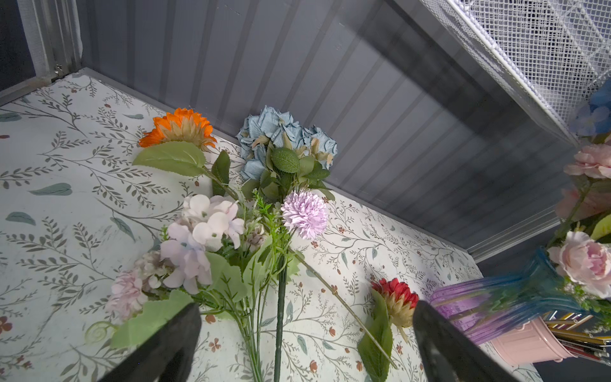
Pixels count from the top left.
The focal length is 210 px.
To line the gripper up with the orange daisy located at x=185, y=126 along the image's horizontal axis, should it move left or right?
left
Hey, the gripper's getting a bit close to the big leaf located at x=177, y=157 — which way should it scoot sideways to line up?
left
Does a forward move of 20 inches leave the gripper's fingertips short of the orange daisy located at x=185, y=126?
no
